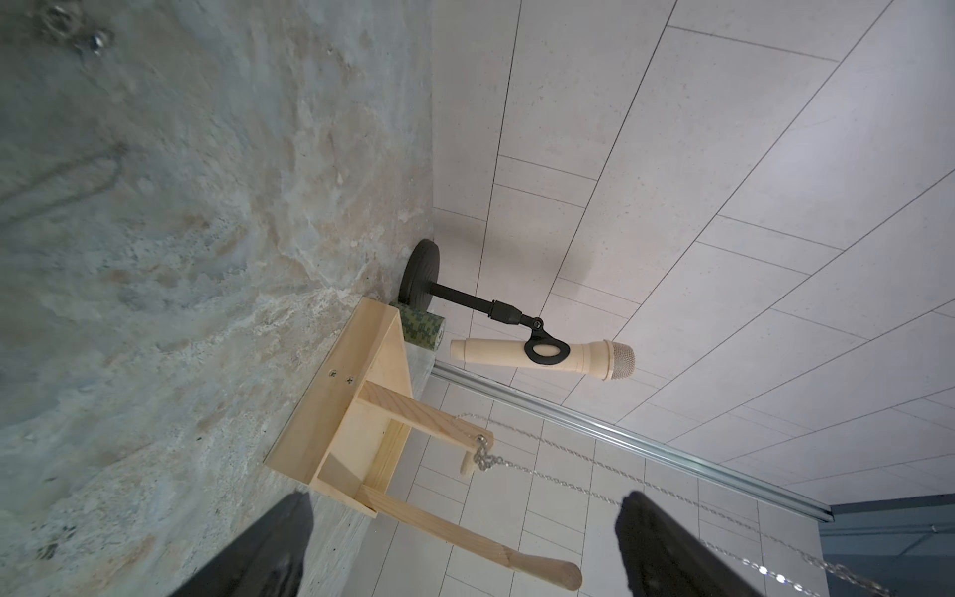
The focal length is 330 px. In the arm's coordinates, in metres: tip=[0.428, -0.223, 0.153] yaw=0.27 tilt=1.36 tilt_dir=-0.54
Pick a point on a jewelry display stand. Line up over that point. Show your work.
Jewelry display stand: pixel (336, 413)
Where the gripper would land: (56, 353)
Error right in the picture ≈ 0.000 m
Error up in the picture ≈ -0.150 m
Picture right, in the arm's axes = (cos(yaw), sin(yaw)) = (cos(0.27), sin(0.27)) = (0.964, 0.267)
Picture up, in the arm's axes = (-sin(yaw), cos(yaw)) = (-0.267, 0.964)
Move = error right · picture right + error up · picture up = 0.000 · (0.964, 0.267) + (-0.150) · (-0.267, 0.964) = (0.040, -0.145) m
Target = tip + move = (0.428, -0.223) + (0.040, -0.145) = (0.468, -0.368) m
Length of the move = √(0.040² + (-0.145)²) = 0.150 m
Lined up already (within 0.02 m)? 0.150 ≥ 0.02, so no
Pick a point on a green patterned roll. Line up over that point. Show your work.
Green patterned roll: pixel (423, 331)
Where the gripper would land: (56, 353)
Error right in the picture ≈ 0.097 m
Error up in the picture ≈ -0.251 m, after correcting for the viewing angle (in raw pixels, the point is above the landing spot)
Picture right, in the arm's axes = (cos(yaw), sin(yaw)) = (cos(0.27), sin(0.27)) = (0.964, 0.267)
Picture up, in the arm's axes = (-sin(yaw), cos(yaw)) = (-0.267, 0.964)
Move = error right · picture right + error up · picture up = 0.097 · (0.964, 0.267) + (-0.251) · (-0.267, 0.964) = (0.161, -0.216) m
Target = tip + move = (0.428, -0.223) + (0.161, -0.216) = (0.589, -0.439) m
Length of the move = √(0.161² + (-0.216)²) = 0.269 m
Lined up already (within 0.02 m)? 0.269 ≥ 0.02, so no
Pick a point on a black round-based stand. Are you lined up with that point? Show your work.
Black round-based stand: pixel (420, 274)
Where the gripper would land: (56, 353)
Error right in the picture ≈ 0.162 m
Error up in the picture ≈ -0.268 m, after correcting for the viewing angle (in raw pixels, the point is above the landing spot)
Picture right, in the arm's axes = (cos(yaw), sin(yaw)) = (cos(0.27), sin(0.27)) = (0.964, 0.267)
Picture up, in the arm's axes = (-sin(yaw), cos(yaw)) = (-0.267, 0.964)
Move = error right · picture right + error up · picture up = 0.162 · (0.964, 0.267) + (-0.268) · (-0.267, 0.964) = (0.228, -0.215) m
Target = tip + move = (0.428, -0.223) + (0.228, -0.215) = (0.656, -0.438) m
Length of the move = √(0.228² + (-0.215)²) = 0.313 m
Lined up (within 0.02 m)? 0.313 ≥ 0.02, so no
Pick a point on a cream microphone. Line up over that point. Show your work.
Cream microphone: pixel (541, 353)
Where the gripper would land: (56, 353)
Error right in the picture ≈ 0.124 m
Error up in the picture ≈ -0.300 m
Picture right, in the arm's axes = (cos(yaw), sin(yaw)) = (cos(0.27), sin(0.27)) = (0.964, 0.267)
Picture up, in the arm's axes = (-sin(yaw), cos(yaw)) = (-0.267, 0.964)
Move = error right · picture right + error up · picture up = 0.124 · (0.964, 0.267) + (-0.300) · (-0.267, 0.964) = (0.200, -0.256) m
Target = tip + move = (0.428, -0.223) + (0.200, -0.256) = (0.628, -0.479) m
Length of the move = √(0.200² + (-0.256)²) = 0.325 m
Lined up already (within 0.02 m)? 0.325 ≥ 0.02, so no
